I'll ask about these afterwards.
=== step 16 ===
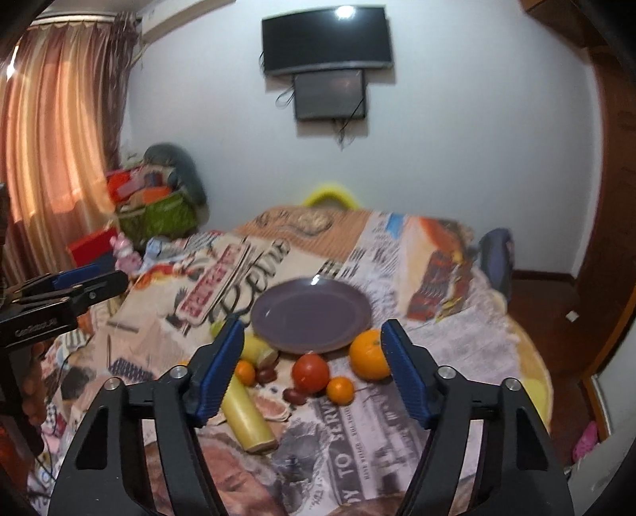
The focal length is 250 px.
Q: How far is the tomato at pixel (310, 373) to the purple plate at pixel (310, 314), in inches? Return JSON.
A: {"value_in": 6}
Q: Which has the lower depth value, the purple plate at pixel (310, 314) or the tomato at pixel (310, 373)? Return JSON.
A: {"value": "tomato"}
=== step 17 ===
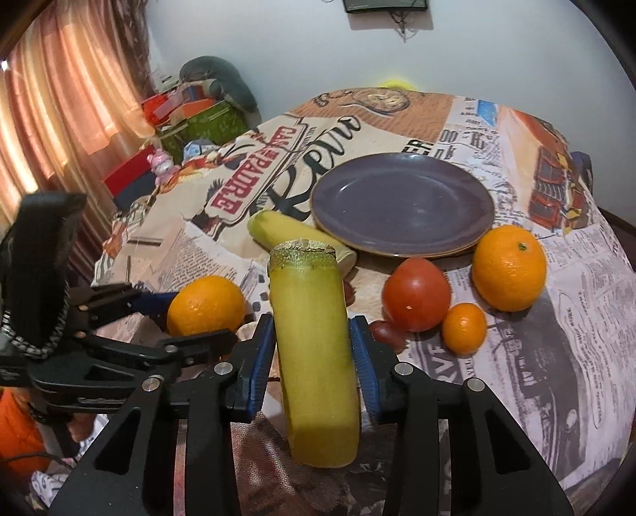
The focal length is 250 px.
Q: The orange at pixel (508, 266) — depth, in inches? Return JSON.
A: {"value_in": 5}
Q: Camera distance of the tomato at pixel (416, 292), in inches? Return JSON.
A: {"value_in": 5}
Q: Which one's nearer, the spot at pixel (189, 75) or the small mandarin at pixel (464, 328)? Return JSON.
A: {"value": "small mandarin at pixel (464, 328)"}
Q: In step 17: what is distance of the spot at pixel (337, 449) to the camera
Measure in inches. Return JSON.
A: {"value_in": 3}
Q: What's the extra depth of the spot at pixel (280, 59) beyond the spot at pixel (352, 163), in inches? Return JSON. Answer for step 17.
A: {"value_in": 29}
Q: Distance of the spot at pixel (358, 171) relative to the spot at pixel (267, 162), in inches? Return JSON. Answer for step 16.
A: {"value_in": 22}
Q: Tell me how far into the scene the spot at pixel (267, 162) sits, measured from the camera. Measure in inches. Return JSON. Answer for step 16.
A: {"value_in": 56}
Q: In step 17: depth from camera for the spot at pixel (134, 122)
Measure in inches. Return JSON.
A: {"value_in": 44}
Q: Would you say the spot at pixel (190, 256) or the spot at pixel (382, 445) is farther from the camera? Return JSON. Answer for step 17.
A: {"value": "spot at pixel (190, 256)"}
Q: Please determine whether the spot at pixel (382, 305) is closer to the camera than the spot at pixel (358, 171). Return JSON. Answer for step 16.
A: {"value": true}
